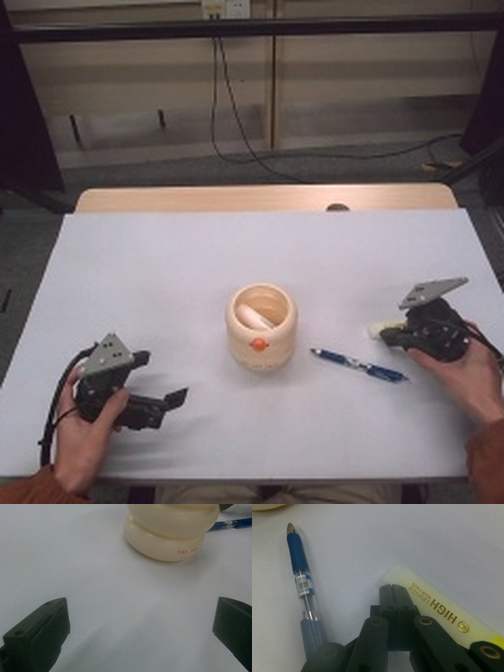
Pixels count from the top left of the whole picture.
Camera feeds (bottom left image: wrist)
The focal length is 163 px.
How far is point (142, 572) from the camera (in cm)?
18.4
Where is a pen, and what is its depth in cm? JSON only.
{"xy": [232, 523], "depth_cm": 27.6}
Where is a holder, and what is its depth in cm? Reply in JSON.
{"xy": [170, 529], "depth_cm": 16.0}
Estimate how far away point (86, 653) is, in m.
0.122
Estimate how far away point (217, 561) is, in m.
0.217
